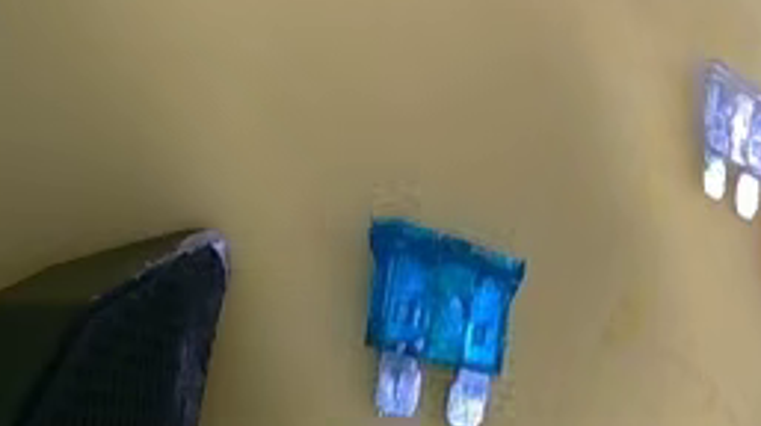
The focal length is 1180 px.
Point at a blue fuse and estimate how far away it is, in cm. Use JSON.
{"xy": [439, 285], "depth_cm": 11.3}
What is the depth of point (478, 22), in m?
0.129
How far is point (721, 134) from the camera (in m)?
0.162
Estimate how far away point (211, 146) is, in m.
0.101
